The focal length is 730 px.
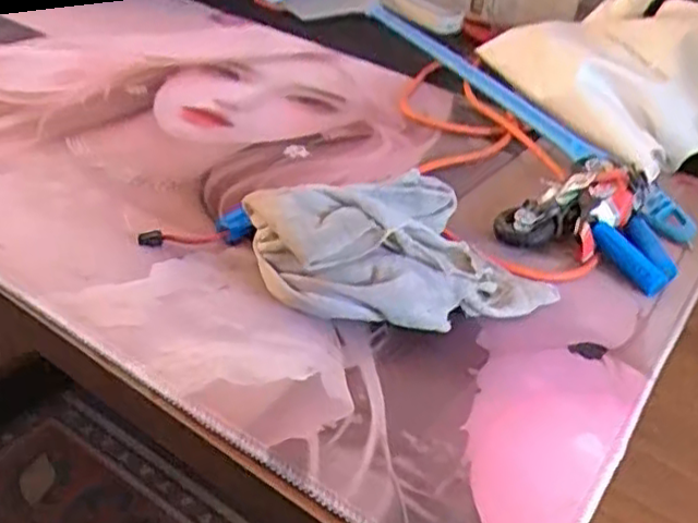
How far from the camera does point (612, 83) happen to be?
0.540 meters

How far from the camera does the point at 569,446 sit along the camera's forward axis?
312mm

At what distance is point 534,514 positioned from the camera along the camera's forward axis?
28.0 centimetres

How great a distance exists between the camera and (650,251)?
42.1cm

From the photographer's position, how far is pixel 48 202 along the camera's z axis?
1.450 ft

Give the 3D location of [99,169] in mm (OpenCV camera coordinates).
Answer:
(-154, -57, 449)

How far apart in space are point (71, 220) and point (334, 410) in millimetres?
216

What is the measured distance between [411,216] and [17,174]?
0.253m

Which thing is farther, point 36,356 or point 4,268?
point 36,356

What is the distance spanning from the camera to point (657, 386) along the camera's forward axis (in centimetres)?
35.1

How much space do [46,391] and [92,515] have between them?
0.221 metres

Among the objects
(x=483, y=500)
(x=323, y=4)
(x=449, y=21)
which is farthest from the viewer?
(x=323, y=4)

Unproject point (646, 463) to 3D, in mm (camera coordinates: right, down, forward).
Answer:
(127, 87, 310)

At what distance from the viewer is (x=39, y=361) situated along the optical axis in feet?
3.820

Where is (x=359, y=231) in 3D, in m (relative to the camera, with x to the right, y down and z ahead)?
(0.005, -0.014, 0.345)

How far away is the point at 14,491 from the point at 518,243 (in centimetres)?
105.6

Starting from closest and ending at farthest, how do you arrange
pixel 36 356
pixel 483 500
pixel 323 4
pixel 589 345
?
pixel 483 500 < pixel 589 345 < pixel 323 4 < pixel 36 356

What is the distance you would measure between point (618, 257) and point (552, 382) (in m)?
0.111

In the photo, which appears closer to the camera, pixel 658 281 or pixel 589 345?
pixel 589 345

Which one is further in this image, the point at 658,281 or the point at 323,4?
the point at 323,4

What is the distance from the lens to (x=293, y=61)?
0.654 m

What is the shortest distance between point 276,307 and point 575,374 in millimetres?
149

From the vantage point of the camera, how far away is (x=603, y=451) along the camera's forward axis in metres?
0.312
